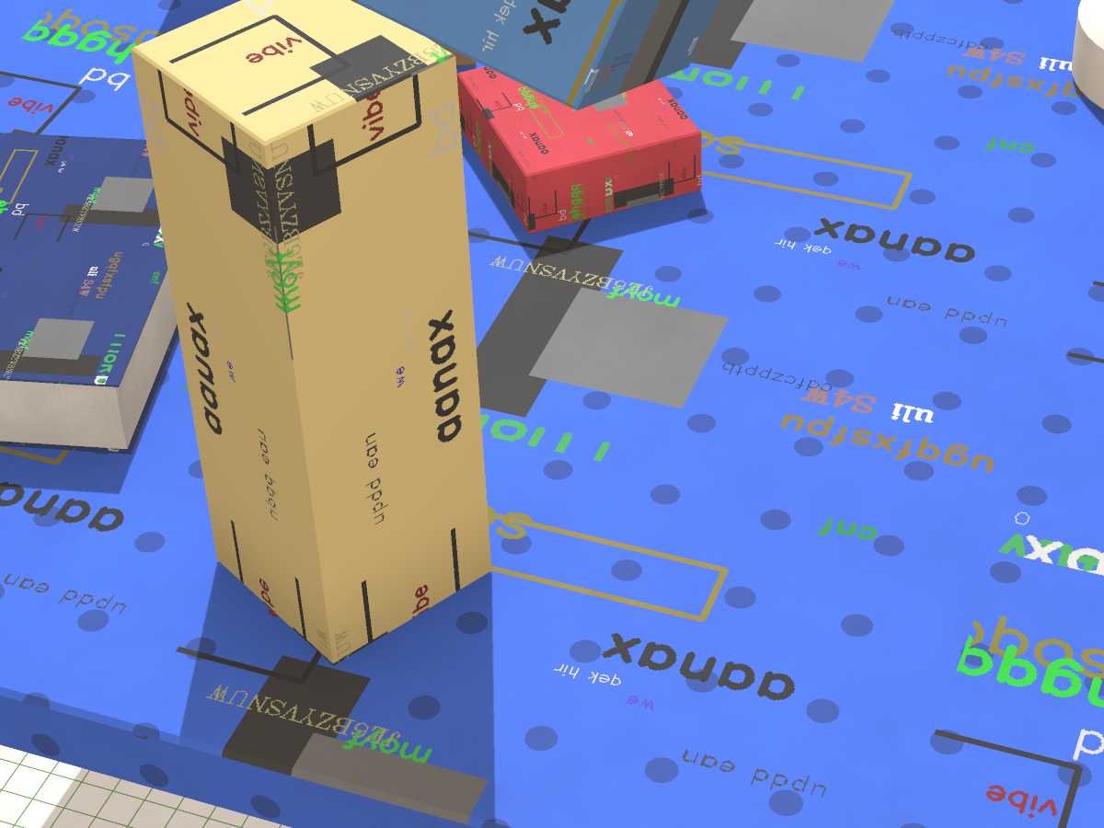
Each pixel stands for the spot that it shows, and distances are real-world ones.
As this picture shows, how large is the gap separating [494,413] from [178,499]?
11.9 cm

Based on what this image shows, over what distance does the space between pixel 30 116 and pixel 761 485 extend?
0.39 meters

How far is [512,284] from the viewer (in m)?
0.97

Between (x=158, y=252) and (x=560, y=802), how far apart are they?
0.29 metres

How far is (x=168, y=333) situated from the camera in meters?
0.94

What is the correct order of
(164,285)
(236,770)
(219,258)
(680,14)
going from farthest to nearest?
(164,285), (236,770), (219,258), (680,14)

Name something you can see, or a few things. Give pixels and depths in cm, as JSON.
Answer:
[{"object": "box", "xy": [323, 306], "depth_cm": 72.7}]

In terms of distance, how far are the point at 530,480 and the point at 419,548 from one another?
79 millimetres

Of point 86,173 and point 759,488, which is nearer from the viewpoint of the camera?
point 759,488

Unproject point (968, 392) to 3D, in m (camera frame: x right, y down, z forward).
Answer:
(0.153, -0.008, 0.910)

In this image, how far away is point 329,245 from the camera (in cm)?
71.6

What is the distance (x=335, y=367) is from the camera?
0.74 m

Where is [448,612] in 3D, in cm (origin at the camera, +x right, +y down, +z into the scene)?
(-3.5, 6.7, 83.2)

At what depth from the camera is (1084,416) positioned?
2.943 ft

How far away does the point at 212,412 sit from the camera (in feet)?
2.62

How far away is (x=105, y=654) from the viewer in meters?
0.82

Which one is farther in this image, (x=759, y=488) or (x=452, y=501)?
(x=759, y=488)

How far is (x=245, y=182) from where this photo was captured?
70.1 cm
